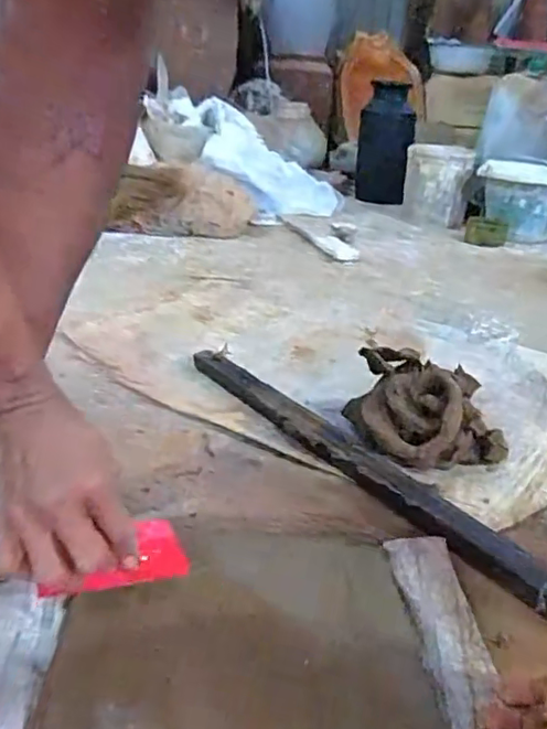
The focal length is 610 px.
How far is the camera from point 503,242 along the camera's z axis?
4.678 ft

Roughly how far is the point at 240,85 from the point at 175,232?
3.509 ft

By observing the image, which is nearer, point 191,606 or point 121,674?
point 121,674

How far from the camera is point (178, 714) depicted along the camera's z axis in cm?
37.9

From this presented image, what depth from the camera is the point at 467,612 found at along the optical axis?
17.38 inches

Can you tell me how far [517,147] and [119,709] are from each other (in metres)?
1.967

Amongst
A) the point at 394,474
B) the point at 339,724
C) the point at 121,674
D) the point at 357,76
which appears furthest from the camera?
the point at 357,76

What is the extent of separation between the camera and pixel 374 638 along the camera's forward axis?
16.57 inches

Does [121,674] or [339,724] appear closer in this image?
[339,724]

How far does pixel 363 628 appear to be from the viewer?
428mm

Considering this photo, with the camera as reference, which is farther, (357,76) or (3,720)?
(357,76)

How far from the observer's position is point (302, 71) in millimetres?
2255

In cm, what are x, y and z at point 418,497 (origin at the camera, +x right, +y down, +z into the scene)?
(13.8, 12.7, 56.2)

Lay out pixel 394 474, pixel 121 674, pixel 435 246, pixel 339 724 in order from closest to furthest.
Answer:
pixel 339 724
pixel 121 674
pixel 394 474
pixel 435 246

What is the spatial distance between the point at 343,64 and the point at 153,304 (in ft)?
5.636

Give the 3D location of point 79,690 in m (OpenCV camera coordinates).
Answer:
(-0.127, 0.215, 0.392)

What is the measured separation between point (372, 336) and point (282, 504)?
451 mm

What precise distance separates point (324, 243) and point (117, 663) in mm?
1125

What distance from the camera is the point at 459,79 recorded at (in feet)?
7.753

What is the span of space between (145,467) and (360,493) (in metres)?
0.227

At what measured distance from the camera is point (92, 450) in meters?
0.432

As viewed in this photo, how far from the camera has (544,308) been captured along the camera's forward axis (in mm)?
1157

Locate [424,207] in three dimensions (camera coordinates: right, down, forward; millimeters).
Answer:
(381, -387, 1564)
